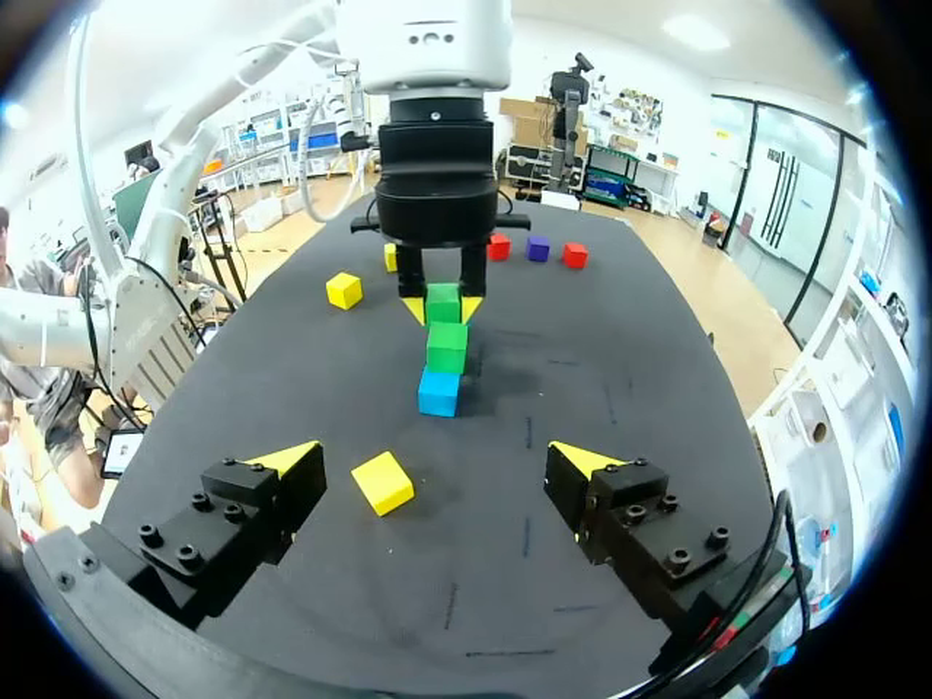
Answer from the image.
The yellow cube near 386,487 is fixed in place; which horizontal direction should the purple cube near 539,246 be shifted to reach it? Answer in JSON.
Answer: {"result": "left"}
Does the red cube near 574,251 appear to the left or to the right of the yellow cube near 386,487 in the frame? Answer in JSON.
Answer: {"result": "right"}
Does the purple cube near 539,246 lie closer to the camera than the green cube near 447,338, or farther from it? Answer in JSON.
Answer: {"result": "farther"}
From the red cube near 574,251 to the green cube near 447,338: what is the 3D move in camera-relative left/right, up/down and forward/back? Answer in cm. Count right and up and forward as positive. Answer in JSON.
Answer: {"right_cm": -19.7, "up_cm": -13.5, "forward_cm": -19.4}
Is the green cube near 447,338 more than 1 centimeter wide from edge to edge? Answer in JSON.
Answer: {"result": true}
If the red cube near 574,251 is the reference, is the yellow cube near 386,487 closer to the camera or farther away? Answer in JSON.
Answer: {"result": "closer"}
